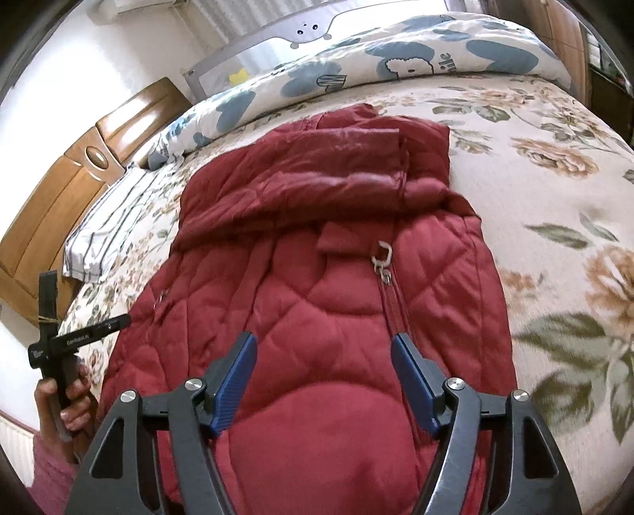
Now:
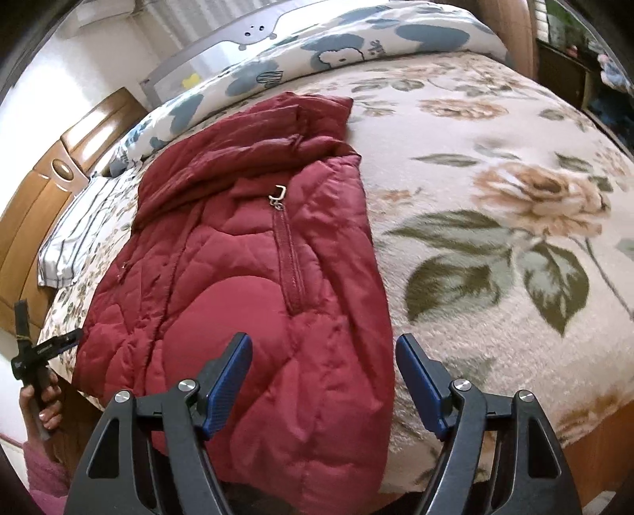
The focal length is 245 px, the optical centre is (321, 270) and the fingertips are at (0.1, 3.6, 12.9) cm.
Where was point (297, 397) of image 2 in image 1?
out of view
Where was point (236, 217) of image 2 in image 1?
[329, 284]
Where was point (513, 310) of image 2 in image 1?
[597, 427]
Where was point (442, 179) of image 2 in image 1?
[559, 265]
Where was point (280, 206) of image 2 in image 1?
[389, 277]
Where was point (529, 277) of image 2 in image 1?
[614, 392]
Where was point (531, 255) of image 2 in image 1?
[619, 365]
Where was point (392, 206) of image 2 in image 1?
[516, 299]
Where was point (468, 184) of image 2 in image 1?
[582, 277]
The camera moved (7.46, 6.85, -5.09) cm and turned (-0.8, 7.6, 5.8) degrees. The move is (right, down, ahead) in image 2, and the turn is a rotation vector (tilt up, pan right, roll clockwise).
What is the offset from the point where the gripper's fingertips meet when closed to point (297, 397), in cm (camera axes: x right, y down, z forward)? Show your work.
Match in image 1: out of view, so can't triangulate
Depth ≈ 11.9 cm
Right of the camera ≈ -1.3 cm
Down from the camera ≈ 6.8 cm
From the fingertips = (right, down, depth) - fingertips = (-1.3, 6.8, 11.9) - (0.1, 3.6, 12.9) = (-1.4, 3.2, -1.0) cm
Between the fingers? no
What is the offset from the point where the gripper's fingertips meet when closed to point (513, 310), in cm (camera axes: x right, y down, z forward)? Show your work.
Match in image 1: (597, 427)
Lens distortion: too large to triangulate
Depth ≈ 13.5 cm
Right of the camera ≈ 13.9 cm
Down from the camera ≈ 2.9 cm
From the fingertips = (right, down, depth) - fingertips = (13.9, 2.9, 13.5) - (0.1, 3.6, 12.9) = (13.8, -0.7, 0.6) cm
Between the fingers? no
